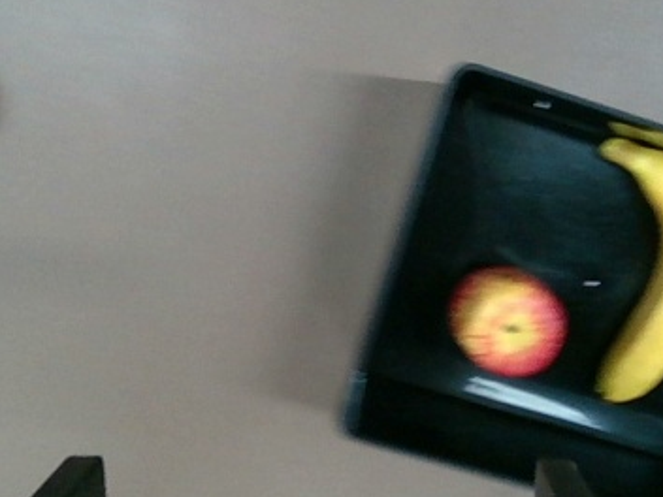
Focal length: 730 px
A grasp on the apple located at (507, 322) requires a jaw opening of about 8 centimeters.
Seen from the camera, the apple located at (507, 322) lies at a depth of 48 centimeters.
